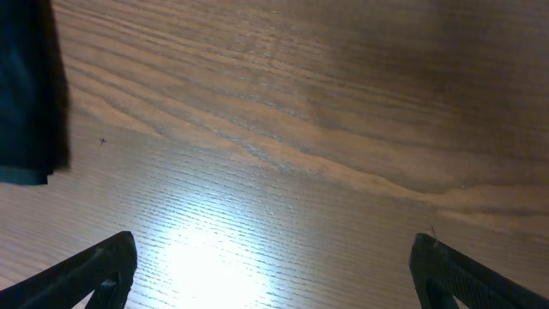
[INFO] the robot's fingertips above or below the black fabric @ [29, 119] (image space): Below
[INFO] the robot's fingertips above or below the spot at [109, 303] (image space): Above
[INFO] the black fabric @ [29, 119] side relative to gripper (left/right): Left
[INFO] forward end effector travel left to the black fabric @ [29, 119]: 163 mm
